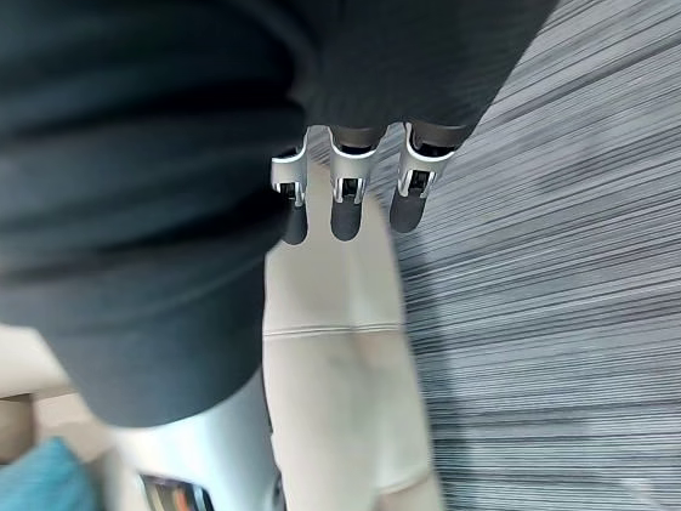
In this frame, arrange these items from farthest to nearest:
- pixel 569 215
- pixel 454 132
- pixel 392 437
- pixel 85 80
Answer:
1. pixel 569 215
2. pixel 392 437
3. pixel 454 132
4. pixel 85 80

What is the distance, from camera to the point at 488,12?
0.207 ft

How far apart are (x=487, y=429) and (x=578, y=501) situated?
5.36 inches

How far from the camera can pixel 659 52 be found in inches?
19.75

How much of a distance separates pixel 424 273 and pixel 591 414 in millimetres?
296

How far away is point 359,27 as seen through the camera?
0.063 metres

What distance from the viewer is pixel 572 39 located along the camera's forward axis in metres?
0.559

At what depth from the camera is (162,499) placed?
0.232 ft

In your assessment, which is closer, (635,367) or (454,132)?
(454,132)

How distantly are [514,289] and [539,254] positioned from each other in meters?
0.061

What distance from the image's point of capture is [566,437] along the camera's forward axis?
0.515m

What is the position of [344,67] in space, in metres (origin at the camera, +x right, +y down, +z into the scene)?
(0.001, -0.035, 0.069)

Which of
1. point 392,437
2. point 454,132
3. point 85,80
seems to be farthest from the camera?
point 392,437

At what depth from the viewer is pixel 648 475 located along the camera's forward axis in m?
0.467

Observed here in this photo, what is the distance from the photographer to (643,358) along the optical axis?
47.8 centimetres

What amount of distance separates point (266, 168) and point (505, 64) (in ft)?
0.185

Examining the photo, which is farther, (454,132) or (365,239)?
(365,239)

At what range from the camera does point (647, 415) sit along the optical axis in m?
0.473

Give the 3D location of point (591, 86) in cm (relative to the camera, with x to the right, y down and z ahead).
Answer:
(35.0, -23.5, 53.9)

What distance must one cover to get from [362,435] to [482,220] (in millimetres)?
378

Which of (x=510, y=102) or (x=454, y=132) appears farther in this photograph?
(x=510, y=102)

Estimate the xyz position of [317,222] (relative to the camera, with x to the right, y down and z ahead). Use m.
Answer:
(-0.027, -0.037, 0.423)

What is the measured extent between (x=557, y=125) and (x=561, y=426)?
1.399 ft
